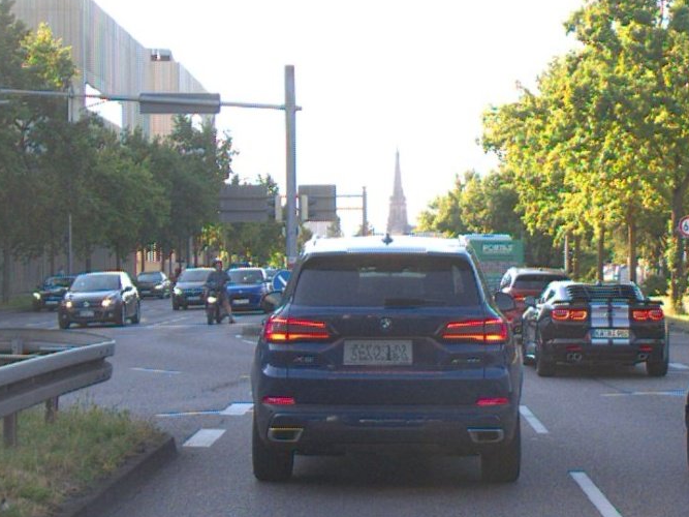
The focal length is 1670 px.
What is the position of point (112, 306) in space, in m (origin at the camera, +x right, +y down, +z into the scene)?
(-6.30, 1.26, 45.64)

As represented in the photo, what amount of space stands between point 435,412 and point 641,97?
134 ft

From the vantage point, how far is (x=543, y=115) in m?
62.2

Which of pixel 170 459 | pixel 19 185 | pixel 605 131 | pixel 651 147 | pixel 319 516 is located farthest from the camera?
pixel 19 185

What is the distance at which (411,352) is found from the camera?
11.1 meters

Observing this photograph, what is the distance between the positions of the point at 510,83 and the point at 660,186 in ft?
28.5

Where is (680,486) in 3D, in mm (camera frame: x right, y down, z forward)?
(2470, 1600, 12170)

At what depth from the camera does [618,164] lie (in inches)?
2237

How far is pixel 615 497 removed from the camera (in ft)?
38.1

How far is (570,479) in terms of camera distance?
12558 mm

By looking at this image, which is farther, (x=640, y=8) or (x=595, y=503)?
(x=640, y=8)

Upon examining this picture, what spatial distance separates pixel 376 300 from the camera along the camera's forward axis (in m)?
11.2

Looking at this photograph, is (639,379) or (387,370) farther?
(639,379)

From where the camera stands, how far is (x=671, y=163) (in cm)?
5264

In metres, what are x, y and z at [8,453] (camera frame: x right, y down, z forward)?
(-2.35, 1.30, 11.84)

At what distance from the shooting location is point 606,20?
2038 inches

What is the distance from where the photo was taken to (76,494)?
1057 centimetres

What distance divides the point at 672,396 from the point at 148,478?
9.87 metres

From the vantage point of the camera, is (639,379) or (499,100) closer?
(639,379)

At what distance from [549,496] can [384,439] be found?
1.44 metres

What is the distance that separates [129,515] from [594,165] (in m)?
52.9

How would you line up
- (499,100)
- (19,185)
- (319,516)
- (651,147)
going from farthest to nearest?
(19,185)
(499,100)
(651,147)
(319,516)

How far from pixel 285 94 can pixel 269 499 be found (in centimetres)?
3023
